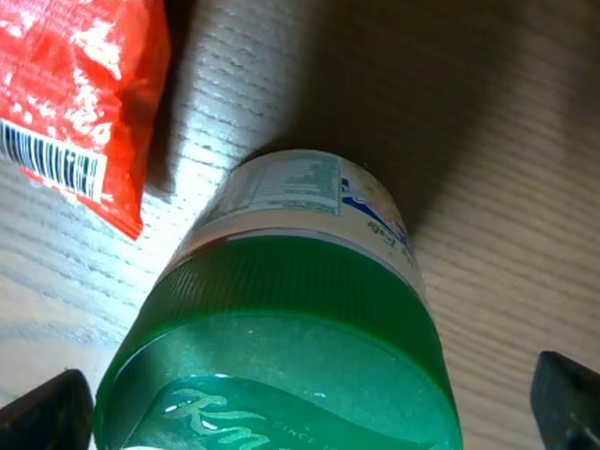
(1) The barcode at (59, 161) doesn't move. Which direction in the frame, up or down, does the green-lidded jar at (274, 389) have to travel to reach it?
Solution: up
(2) Horizontally in the photo, is the path from the barcode at (59, 161) to the green-lidded jar at (274, 389) to the right or to the left?
Solution: right
(3) compared to the barcode at (59, 161), is the green-lidded jar at (274, 389) closer to or farther from the camera?
Solution: closer
